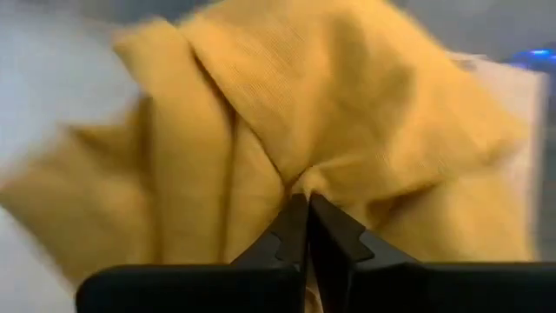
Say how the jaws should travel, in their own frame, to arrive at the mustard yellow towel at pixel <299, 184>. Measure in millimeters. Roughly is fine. Left by 4 mm, up by 7 mm and forward by 2 mm.
